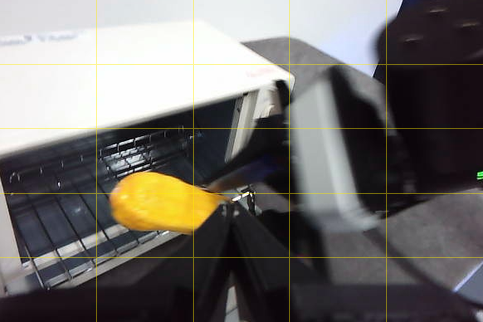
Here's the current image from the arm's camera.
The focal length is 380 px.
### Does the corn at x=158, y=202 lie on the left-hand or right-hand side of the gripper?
Left

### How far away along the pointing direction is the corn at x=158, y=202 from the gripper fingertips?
7.3 centimeters

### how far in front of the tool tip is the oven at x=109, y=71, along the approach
28.7 centimeters

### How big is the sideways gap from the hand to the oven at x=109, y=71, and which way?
12.7 centimeters left

